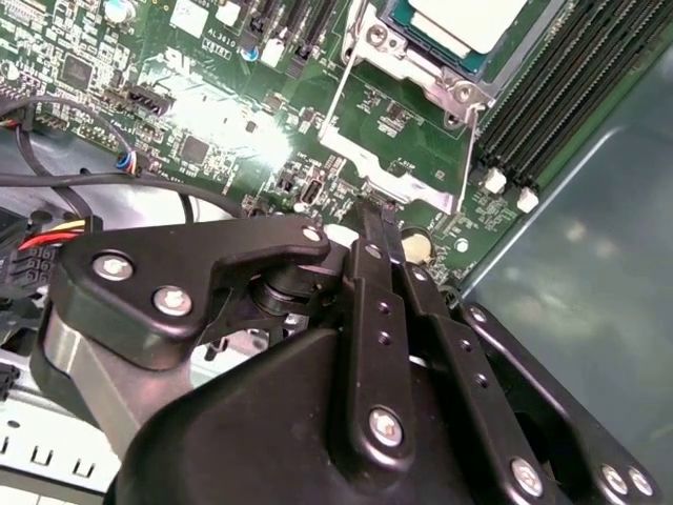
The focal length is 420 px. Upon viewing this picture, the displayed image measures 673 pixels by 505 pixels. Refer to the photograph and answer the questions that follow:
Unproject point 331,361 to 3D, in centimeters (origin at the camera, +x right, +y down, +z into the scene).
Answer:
(-0.1, 2.2, 8.1)

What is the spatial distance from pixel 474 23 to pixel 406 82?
0.116 ft

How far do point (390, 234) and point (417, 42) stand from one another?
0.089 m

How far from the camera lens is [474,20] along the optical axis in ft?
0.547

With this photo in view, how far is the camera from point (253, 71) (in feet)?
0.604

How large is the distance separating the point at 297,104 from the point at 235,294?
0.387 feet

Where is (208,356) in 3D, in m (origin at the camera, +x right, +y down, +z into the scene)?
(-0.049, 0.041, 0.160)

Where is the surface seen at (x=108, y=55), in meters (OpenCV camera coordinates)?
(-0.099, -0.085, 0.180)

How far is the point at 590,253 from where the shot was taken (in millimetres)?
174

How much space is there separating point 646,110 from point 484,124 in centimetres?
6.7

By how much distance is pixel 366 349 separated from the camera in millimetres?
77

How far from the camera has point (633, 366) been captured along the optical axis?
0.137 m

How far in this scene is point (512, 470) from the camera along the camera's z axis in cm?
6.5

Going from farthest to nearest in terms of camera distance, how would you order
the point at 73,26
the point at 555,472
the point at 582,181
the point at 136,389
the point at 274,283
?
the point at 582,181, the point at 73,26, the point at 274,283, the point at 555,472, the point at 136,389

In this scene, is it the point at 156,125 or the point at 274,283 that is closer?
the point at 274,283

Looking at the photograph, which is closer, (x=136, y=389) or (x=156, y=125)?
(x=136, y=389)

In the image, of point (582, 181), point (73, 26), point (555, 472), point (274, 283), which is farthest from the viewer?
point (582, 181)

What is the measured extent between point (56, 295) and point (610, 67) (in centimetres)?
22.2

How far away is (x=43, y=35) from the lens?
6.91 inches

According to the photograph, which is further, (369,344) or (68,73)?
(68,73)

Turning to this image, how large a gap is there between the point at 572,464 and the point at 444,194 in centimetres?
10.1

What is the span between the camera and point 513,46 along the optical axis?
0.178 meters

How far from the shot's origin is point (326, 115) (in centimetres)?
19.4
